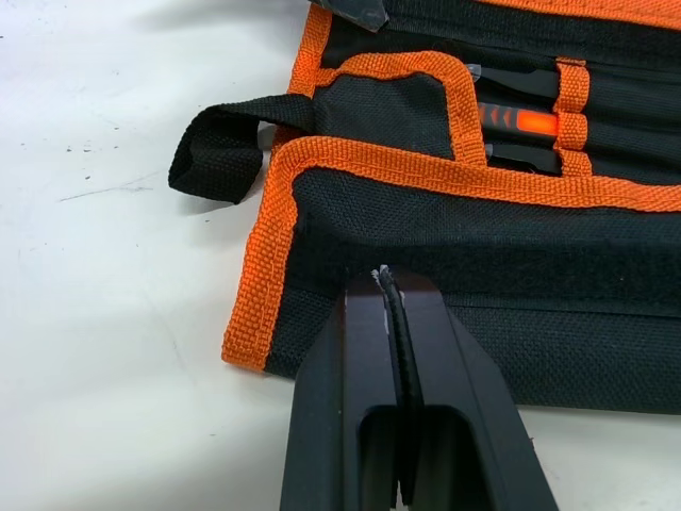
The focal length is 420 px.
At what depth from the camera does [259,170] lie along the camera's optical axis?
0.121 meters

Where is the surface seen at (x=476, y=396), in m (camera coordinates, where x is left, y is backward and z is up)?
(-0.020, -0.061, -0.021)

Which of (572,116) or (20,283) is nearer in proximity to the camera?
(20,283)

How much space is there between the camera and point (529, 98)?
0.144 meters

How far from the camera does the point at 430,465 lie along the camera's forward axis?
61mm

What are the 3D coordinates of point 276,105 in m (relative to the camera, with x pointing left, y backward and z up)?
(0.019, -0.123, 0.043)

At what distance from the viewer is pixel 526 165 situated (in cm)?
13.2

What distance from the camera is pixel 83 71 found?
14.8 cm

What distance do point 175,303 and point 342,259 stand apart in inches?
1.76

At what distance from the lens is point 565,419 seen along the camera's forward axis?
97 mm

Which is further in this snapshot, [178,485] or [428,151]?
[428,151]

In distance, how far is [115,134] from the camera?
13.5 centimetres

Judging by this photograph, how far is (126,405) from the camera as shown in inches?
3.68

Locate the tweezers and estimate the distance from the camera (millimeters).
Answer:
(521,119), 140 millimeters

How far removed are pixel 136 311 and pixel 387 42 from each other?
12.0cm

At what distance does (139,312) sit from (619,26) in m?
0.182

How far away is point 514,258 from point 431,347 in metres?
0.051

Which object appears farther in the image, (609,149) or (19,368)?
(609,149)
